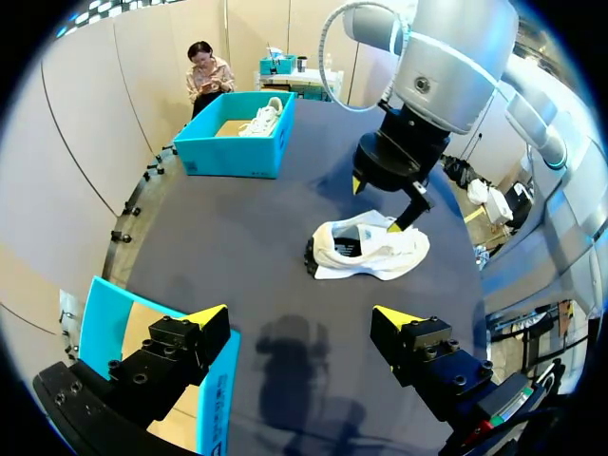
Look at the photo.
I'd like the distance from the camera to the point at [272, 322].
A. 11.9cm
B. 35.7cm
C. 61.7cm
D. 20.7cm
B.
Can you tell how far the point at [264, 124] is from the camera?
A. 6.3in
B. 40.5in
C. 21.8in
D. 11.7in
C.
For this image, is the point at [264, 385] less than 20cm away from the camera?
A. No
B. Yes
A.
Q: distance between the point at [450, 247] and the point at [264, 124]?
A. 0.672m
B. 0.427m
A.
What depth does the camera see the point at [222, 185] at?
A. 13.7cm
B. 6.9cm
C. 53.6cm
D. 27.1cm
C.
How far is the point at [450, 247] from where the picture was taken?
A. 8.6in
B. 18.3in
B.
